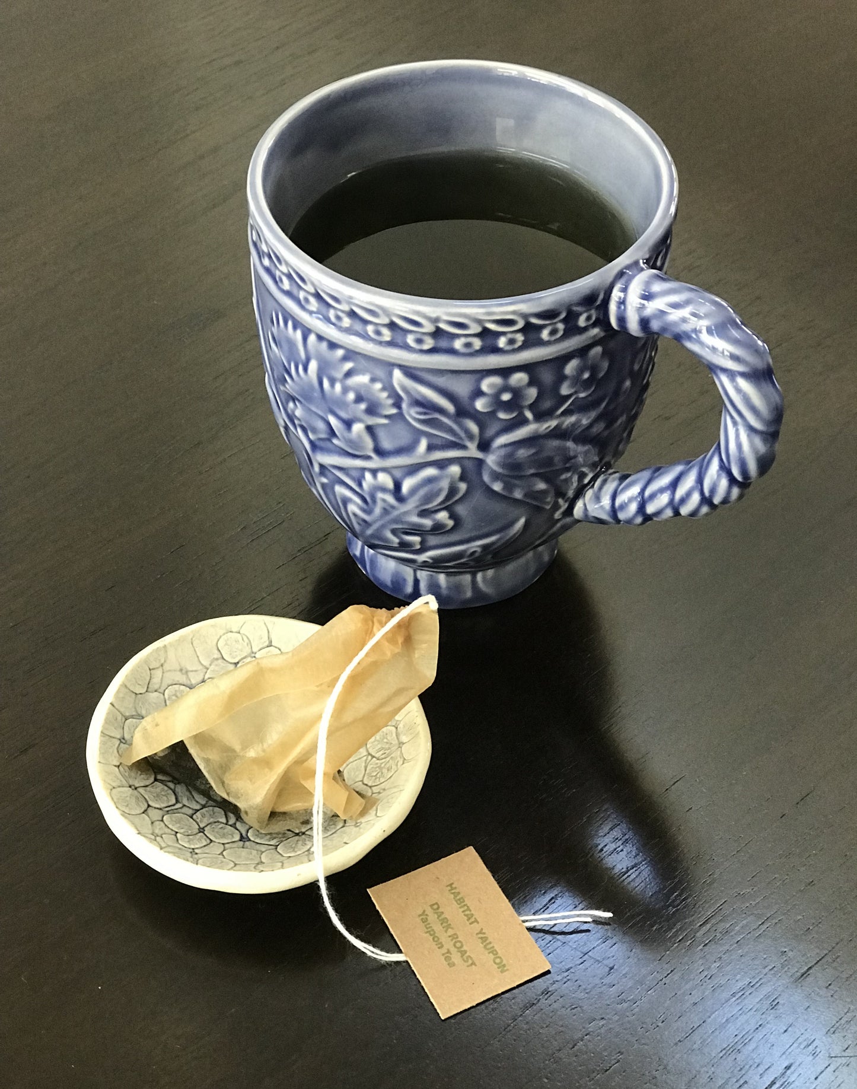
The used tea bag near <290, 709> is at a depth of 39.5 cm.
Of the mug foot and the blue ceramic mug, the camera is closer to the blue ceramic mug.
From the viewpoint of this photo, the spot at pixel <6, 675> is 42.2 cm away.
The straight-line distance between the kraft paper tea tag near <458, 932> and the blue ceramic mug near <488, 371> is 11.7 cm.
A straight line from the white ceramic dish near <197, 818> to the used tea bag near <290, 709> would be 3.0 cm long.
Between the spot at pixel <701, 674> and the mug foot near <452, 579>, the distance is 6.3 cm.
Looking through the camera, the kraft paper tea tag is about 38.3 cm away.
